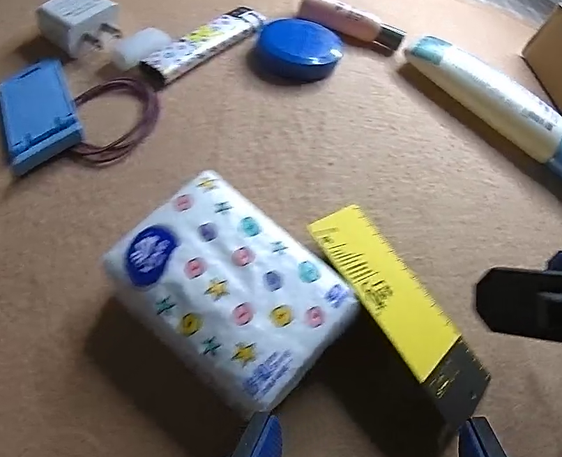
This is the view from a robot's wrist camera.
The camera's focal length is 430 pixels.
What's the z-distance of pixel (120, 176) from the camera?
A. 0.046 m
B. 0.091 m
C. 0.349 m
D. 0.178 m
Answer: D
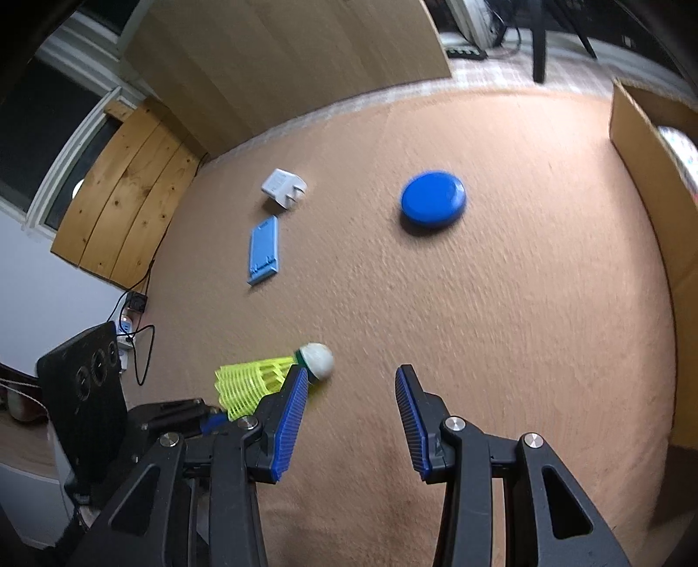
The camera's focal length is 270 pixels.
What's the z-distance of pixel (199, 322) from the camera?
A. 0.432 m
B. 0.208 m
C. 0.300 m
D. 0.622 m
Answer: C
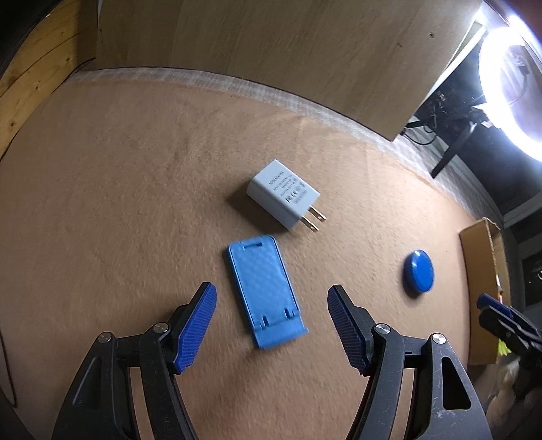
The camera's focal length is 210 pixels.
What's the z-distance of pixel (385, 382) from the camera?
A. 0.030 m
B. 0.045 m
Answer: B
